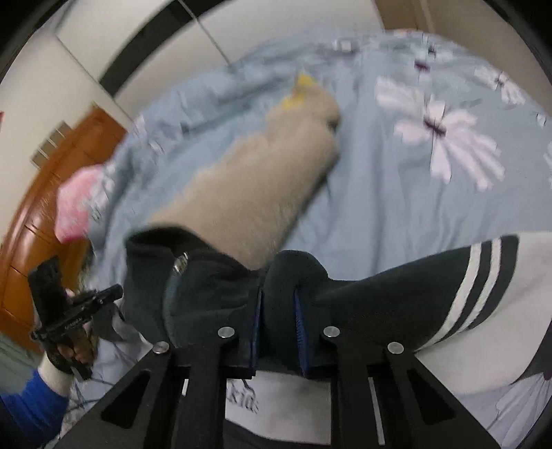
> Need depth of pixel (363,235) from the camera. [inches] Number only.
7.8
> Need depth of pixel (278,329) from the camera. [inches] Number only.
3.9
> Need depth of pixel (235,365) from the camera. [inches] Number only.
2.5
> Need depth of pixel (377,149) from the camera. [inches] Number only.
8.7
